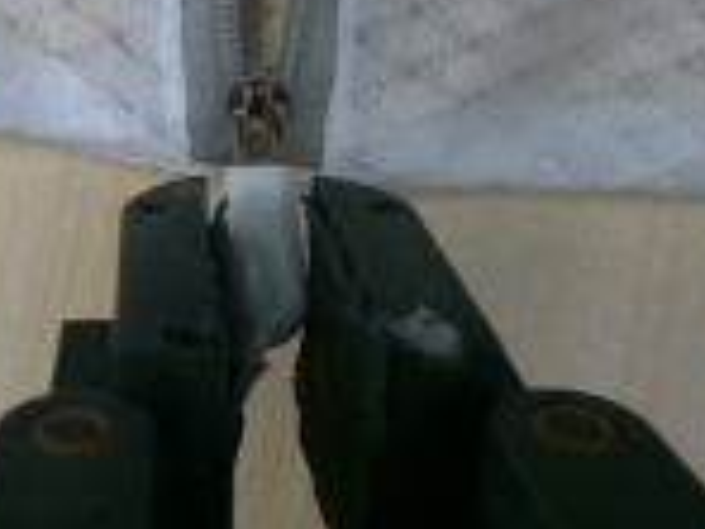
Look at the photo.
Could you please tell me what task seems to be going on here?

The gripper seems to be working the zipper on a piece of pale fabric.

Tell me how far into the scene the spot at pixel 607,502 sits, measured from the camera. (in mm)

68

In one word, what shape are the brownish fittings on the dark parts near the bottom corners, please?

Round

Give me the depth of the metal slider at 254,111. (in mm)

124

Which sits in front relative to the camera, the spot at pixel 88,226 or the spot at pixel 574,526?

spot at pixel 574,526

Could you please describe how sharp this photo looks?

Blurry and low-resolution

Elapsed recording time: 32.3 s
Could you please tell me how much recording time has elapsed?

32.3 seconds

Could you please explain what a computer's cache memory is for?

It keeps frequently used data close to the processor so it can be reached more quickly.

